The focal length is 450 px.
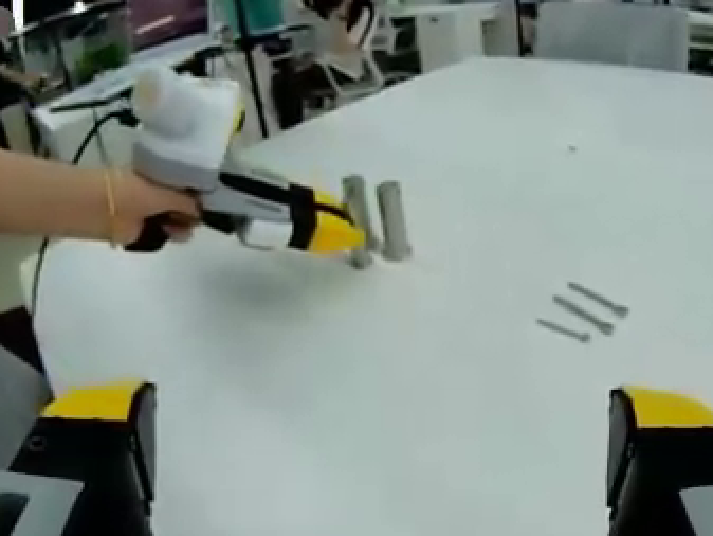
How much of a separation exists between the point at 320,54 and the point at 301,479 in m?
2.46

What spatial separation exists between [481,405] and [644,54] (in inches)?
41.39

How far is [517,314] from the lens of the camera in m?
0.30

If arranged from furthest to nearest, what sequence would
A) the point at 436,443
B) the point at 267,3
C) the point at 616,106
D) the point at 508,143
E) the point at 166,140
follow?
1. the point at 267,3
2. the point at 616,106
3. the point at 508,143
4. the point at 166,140
5. the point at 436,443

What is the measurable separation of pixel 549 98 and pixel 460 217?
1.470ft

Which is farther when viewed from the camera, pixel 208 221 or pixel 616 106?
pixel 616 106

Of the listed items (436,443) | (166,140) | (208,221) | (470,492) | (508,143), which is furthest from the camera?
(508,143)

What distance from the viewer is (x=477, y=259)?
1.181 feet

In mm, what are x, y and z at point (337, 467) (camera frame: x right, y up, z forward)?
(-10, -108, 226)

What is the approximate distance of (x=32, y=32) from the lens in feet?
12.23

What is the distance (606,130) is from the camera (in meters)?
0.54

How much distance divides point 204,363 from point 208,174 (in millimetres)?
134

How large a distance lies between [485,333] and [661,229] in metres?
0.20

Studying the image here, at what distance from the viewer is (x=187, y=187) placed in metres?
0.29

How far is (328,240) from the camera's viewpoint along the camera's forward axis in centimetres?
32.8

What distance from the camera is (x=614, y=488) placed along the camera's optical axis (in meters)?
0.11

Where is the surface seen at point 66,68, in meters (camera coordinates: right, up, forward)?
(-3.001, 1.889, 3.556)

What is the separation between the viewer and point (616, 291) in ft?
0.95

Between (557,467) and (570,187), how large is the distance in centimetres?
32.2

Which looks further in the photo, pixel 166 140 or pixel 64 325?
pixel 64 325

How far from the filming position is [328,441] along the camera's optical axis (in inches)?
9.47

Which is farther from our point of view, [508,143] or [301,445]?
[508,143]

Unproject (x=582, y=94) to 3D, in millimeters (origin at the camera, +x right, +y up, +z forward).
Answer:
(418, 306, 705)
